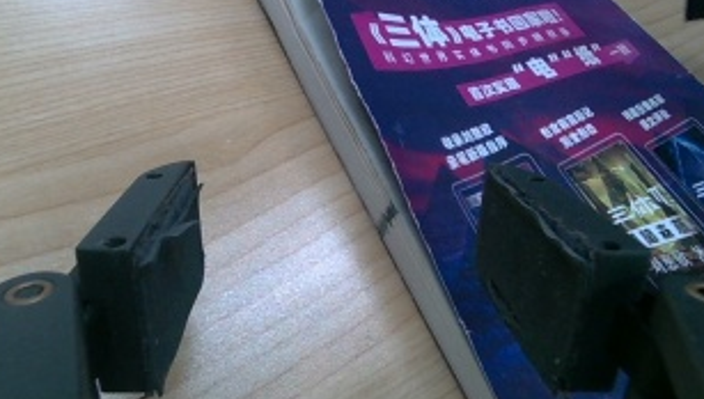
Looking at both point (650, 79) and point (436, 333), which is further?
point (650, 79)

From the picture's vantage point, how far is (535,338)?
0.287ft

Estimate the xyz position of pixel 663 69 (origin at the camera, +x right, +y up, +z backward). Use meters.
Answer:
(0.140, 0.058, -0.236)

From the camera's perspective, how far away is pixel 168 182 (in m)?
0.091

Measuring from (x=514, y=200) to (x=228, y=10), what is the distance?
0.140m

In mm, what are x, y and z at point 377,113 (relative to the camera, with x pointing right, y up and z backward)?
(7, 25, -147)

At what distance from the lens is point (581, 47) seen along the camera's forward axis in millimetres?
227

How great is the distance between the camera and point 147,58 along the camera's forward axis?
0.161 m

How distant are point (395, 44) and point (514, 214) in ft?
0.330

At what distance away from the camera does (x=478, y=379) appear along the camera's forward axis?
0.122 metres

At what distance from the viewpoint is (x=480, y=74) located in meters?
0.191

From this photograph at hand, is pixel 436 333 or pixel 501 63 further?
pixel 501 63

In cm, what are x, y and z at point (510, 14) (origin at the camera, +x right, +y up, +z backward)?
(6.8, 8.0, -22.4)

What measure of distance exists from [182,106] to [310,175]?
0.046 meters

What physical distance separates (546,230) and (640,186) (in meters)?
0.118

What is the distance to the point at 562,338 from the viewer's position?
0.080 m

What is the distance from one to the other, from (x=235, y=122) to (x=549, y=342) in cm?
11.1

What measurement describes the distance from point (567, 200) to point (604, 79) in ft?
0.494

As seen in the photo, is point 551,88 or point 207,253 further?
point 551,88

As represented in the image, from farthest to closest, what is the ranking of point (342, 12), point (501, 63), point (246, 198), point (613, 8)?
point (613, 8), point (501, 63), point (342, 12), point (246, 198)

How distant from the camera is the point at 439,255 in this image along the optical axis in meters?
0.132

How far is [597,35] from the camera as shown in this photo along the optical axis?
0.237 metres

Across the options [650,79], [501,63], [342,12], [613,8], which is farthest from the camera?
[613,8]
